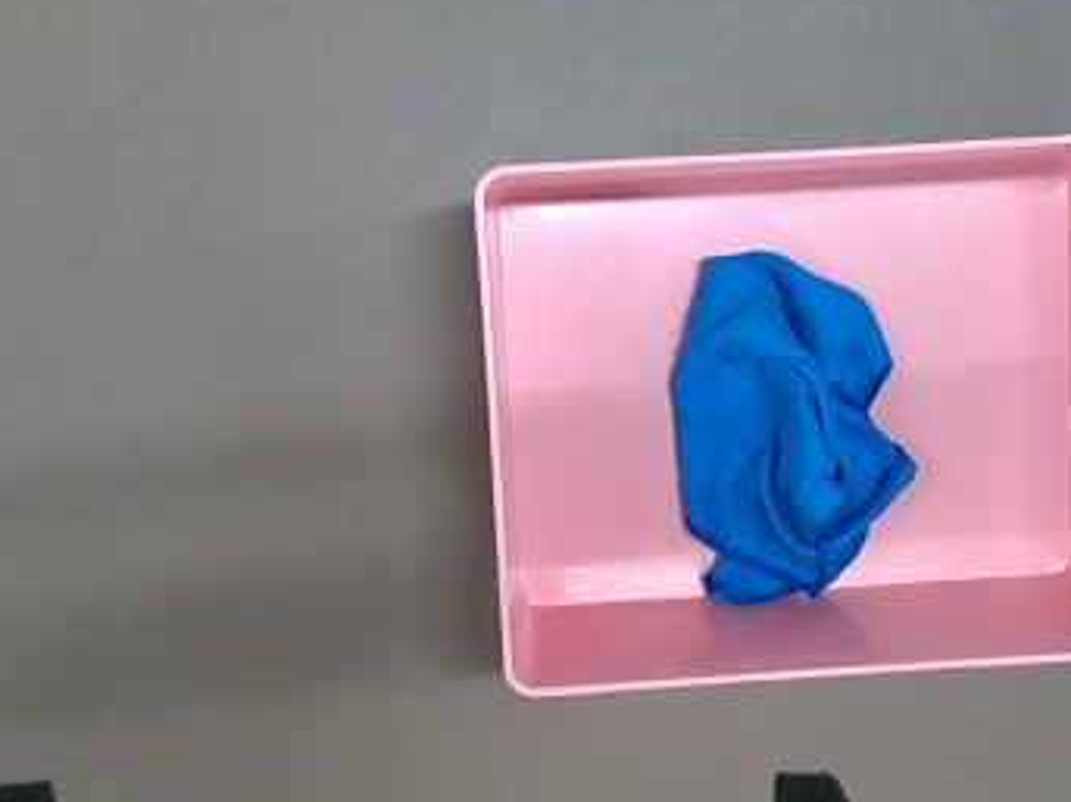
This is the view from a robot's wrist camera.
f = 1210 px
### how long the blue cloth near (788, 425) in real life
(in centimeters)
Maybe 17 centimeters.

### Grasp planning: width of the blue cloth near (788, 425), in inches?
The blue cloth near (788, 425): about 4 inches.

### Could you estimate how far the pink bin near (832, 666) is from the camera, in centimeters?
I'd estimate 55 centimeters.

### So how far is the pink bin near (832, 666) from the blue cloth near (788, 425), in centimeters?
Somewhere around 12 centimeters.

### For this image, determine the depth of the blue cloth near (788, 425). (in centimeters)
59 centimeters or so.

